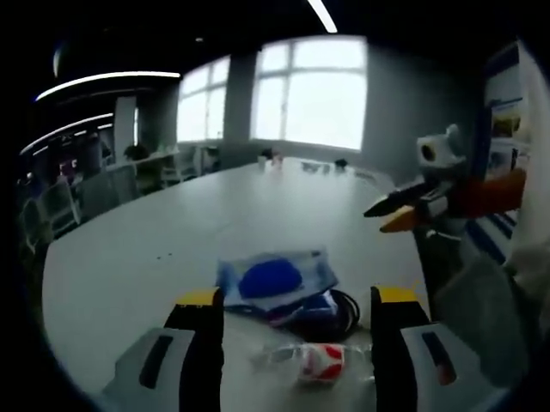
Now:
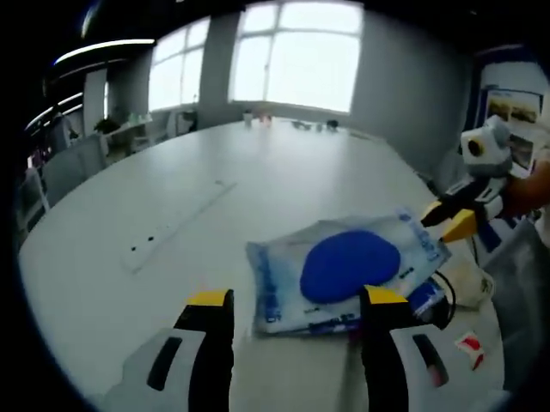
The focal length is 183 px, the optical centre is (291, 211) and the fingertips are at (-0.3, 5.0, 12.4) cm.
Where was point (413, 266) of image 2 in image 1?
[305, 285]
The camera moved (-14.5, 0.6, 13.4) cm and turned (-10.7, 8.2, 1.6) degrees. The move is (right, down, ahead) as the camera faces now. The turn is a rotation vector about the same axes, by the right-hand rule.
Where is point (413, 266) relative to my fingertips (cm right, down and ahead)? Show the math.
Match in image 1: (305, 285)
Lens distortion: too large to triangulate
Depth ≈ 15.7 cm
Right of the camera ≈ 13.0 cm
Down from the camera ≈ 5.9 cm
From the fingertips = (right, down, depth) - fingertips = (13.0, 5.9, 15.7) - (-0.3, 5.0, 12.4) = (13.3, 0.9, 3.3) cm
Between the fingers? no
